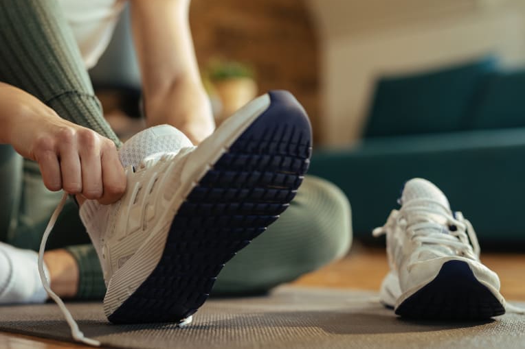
Which is nearer to us in this shot, the white sneaker at (195,206) or the sofa cushion at (425,100)? the white sneaker
If you measured the white sneaker at (195,206) with a tape, what would you get along its longest side in mm? A rough figure will do. 253 millimeters
Let me know the length of the navy rubber outsole at (225,212). In mm, please. A rough figure will do. 241 millimeters
Guess how far the navy rubber outsole at (225,212) is from the lens. In mm, please. A rough figure will do. 970 millimeters
